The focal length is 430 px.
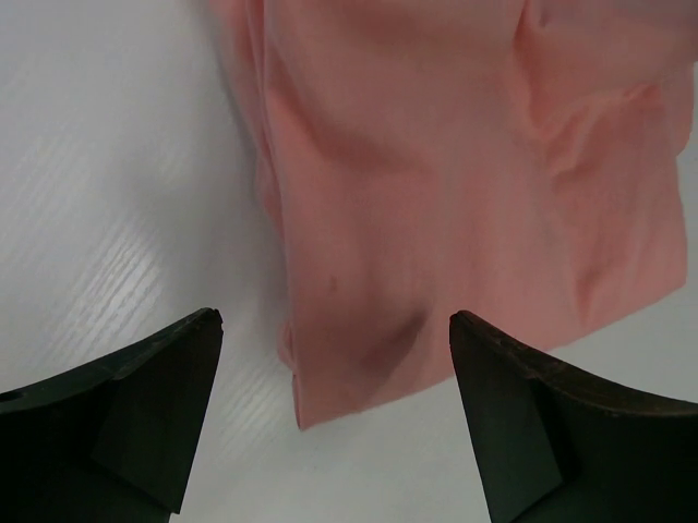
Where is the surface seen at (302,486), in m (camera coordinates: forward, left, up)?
(0.227, 0.026, -0.117)

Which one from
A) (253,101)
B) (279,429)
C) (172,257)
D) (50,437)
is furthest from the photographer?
(279,429)

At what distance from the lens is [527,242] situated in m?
0.171

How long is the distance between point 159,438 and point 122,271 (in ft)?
0.318

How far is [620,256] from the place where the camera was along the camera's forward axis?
185 millimetres

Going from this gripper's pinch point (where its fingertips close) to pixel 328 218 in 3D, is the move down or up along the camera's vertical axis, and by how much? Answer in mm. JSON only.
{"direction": "up", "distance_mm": 33}

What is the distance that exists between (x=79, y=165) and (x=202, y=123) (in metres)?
0.049

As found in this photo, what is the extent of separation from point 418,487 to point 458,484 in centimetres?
2.7

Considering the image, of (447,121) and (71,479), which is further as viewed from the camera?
(447,121)

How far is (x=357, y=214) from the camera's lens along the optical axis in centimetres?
14.8

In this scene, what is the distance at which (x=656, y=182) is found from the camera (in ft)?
0.600

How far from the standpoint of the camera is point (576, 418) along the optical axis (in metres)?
0.066

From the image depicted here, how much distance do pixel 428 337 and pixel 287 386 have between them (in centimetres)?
8.3

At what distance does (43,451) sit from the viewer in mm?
64

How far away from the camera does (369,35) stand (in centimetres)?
13.5

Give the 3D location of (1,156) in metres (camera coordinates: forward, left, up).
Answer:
(0.155, 0.128, 0.041)

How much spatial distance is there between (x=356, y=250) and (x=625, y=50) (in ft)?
0.428

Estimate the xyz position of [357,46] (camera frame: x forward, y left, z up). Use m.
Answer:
(0.135, -0.002, 0.070)

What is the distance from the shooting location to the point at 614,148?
0.176m

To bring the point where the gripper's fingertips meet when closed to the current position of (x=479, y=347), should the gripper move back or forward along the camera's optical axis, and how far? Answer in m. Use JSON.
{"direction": "back", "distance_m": 0.034}

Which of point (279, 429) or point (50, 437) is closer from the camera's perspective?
point (50, 437)

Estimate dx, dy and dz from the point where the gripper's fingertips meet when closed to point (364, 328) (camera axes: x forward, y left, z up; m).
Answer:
(0.006, -0.010, -0.006)

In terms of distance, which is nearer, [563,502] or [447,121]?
[563,502]

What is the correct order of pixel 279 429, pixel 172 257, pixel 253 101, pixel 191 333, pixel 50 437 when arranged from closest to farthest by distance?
pixel 50 437 → pixel 191 333 → pixel 253 101 → pixel 172 257 → pixel 279 429

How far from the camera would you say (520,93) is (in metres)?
0.166

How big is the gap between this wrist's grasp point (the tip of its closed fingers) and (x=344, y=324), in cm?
0.6

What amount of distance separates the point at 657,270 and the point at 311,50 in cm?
17.6
